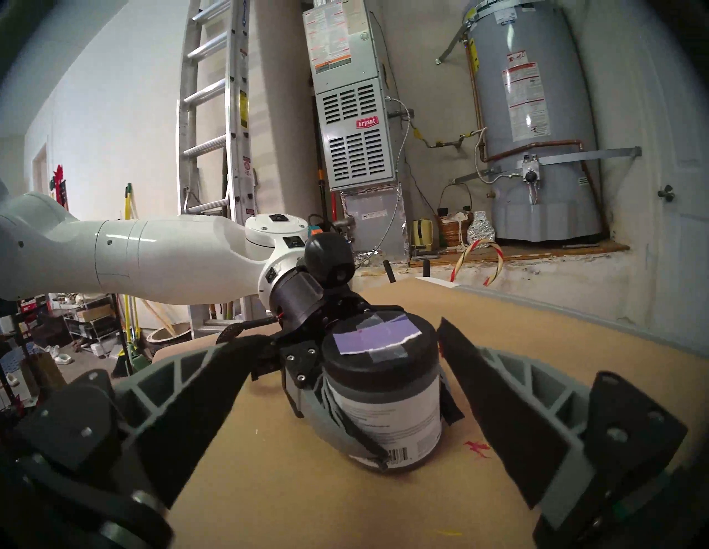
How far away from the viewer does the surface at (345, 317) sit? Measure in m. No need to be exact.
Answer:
0.21
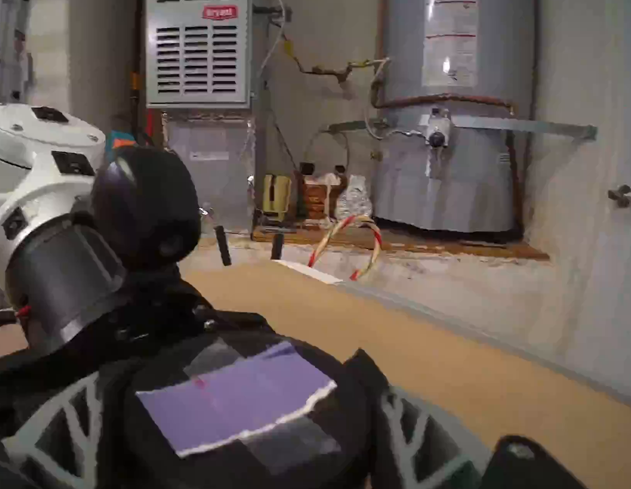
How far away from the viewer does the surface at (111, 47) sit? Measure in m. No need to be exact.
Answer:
1.40
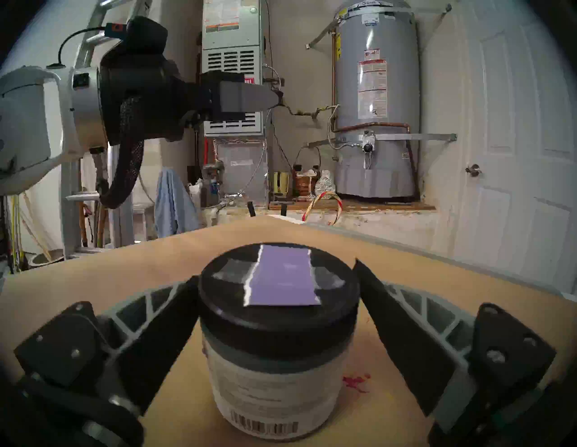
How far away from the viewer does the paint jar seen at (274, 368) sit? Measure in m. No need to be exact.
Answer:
0.07
